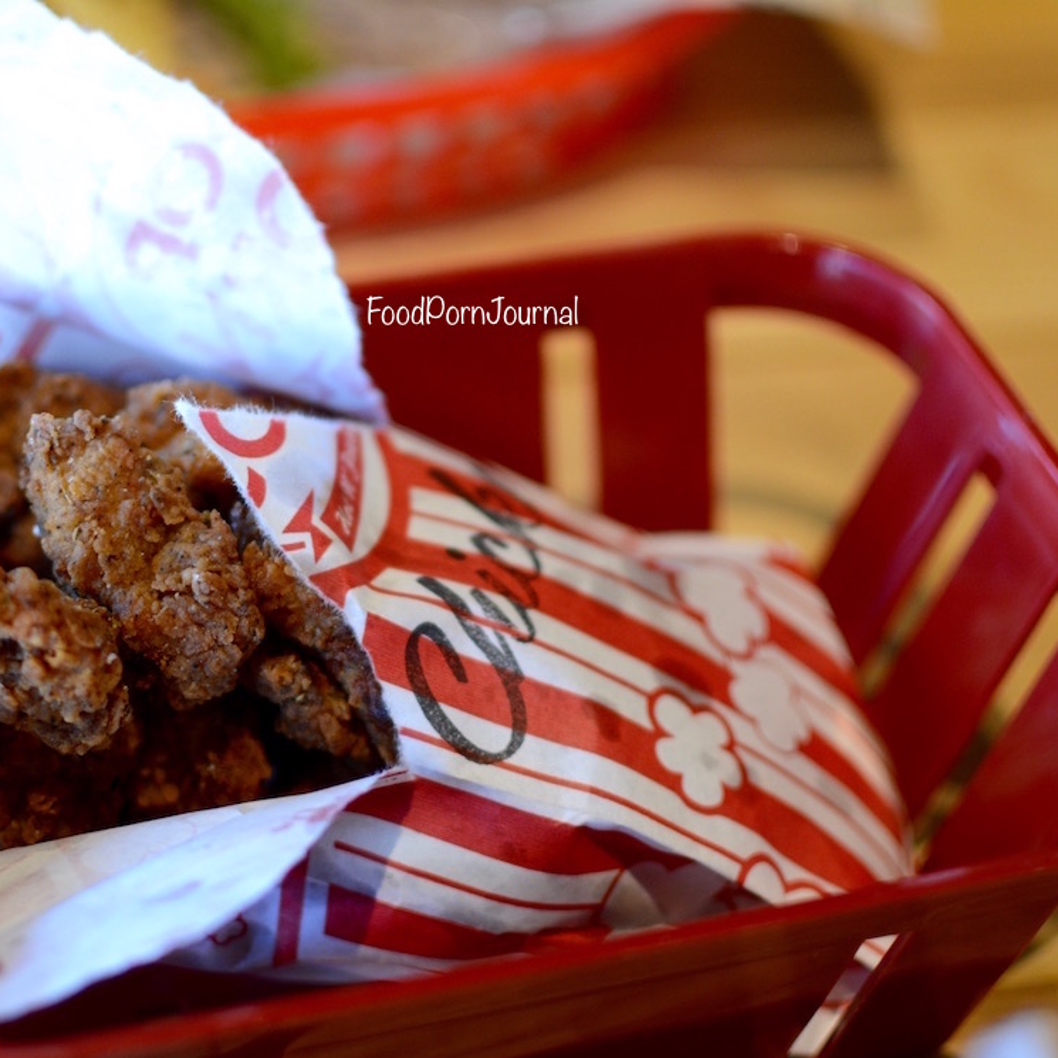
Could you estimate how far the point at [500, 932] is from the camera?
=> approx. 285 millimeters
What's the 3D distance the fried chicken piece at [142, 553] to the red and white striped paper at [550, 712]?
=> approx. 66 millimeters
Estimate the real-world distance between the point at [500, 932] and the point at [463, 382].
=> approx. 117 millimeters
Given the point at [790, 269] and the red and white striped paper at [550, 712], return the one farther from the camera.
=> the point at [790, 269]
Roughly how far is the point at [790, 269] from the point at [132, 121] in the actual scene?
=> approx. 136 millimeters
closest to cam between the point at [463, 382] and the fried chicken piece at [142, 553]?
=> the fried chicken piece at [142, 553]
